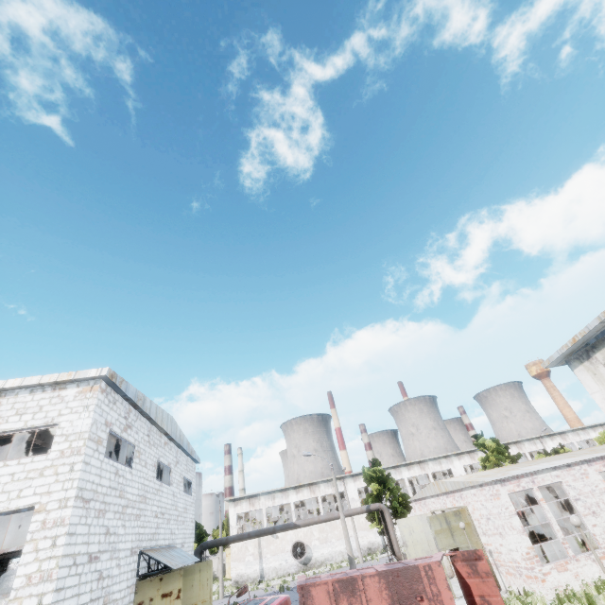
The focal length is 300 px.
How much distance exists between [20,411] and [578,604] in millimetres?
23612

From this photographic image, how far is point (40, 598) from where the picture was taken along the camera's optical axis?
8.31 metres

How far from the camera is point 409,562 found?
10938 mm

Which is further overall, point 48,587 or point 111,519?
point 111,519

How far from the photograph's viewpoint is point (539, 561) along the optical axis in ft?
50.1

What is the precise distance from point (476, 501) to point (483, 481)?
7.18 ft

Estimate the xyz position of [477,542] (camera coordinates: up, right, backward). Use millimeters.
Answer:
(-14668, 10733, -18516)

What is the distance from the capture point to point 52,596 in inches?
329

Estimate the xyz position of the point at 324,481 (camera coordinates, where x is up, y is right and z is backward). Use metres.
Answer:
(-27.37, 3.39, -46.22)

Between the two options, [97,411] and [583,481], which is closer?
[97,411]

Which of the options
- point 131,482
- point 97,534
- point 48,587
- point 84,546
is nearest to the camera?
point 48,587

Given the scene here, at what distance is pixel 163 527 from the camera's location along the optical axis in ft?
56.6

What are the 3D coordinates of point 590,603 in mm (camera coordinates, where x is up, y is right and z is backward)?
(-12791, 12229, -12852)

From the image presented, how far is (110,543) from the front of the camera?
455 inches

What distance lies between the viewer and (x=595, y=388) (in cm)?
1024

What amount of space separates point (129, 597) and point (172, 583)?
2.77 m

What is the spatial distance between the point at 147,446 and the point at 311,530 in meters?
37.0

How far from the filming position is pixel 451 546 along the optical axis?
1839cm

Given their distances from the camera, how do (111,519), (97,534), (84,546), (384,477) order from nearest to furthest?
1. (84,546)
2. (97,534)
3. (111,519)
4. (384,477)

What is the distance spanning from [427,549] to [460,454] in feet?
107

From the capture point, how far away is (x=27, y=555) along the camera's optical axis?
347 inches

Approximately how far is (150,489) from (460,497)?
62.9 feet
